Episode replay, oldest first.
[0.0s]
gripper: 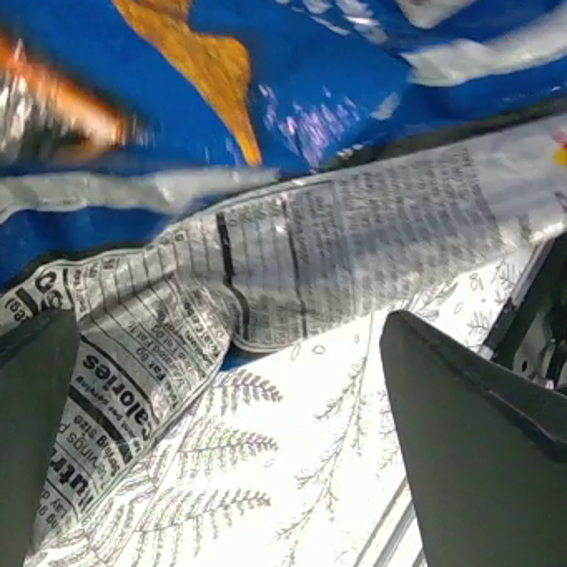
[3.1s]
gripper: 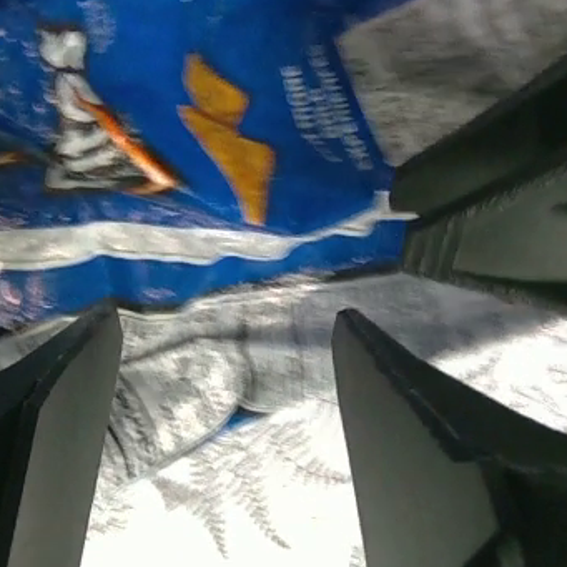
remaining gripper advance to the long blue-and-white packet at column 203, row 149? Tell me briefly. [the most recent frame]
The long blue-and-white packet at column 203, row 149: 2.2 inches.
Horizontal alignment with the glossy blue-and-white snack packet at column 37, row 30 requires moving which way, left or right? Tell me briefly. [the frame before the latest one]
Hmm, left.
